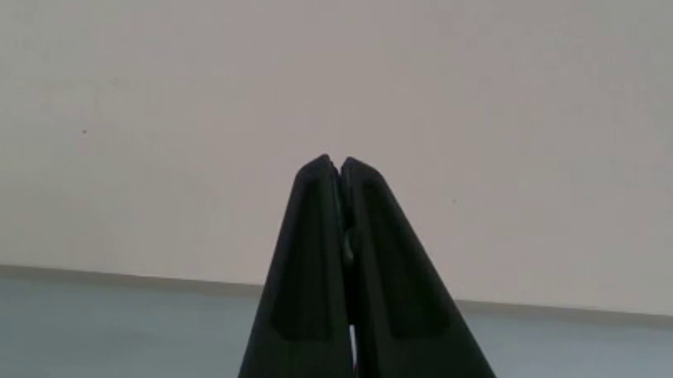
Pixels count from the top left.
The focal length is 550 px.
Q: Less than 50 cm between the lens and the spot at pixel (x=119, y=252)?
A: Yep.
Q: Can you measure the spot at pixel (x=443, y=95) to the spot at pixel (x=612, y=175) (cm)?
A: 12.1 cm.
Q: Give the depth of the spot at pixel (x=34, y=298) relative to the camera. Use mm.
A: 318 mm.
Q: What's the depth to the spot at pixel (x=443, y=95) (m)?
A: 0.395 m.
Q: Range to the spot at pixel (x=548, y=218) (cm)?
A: 33.2 cm.
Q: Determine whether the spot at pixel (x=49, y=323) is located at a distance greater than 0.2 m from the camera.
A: Yep.
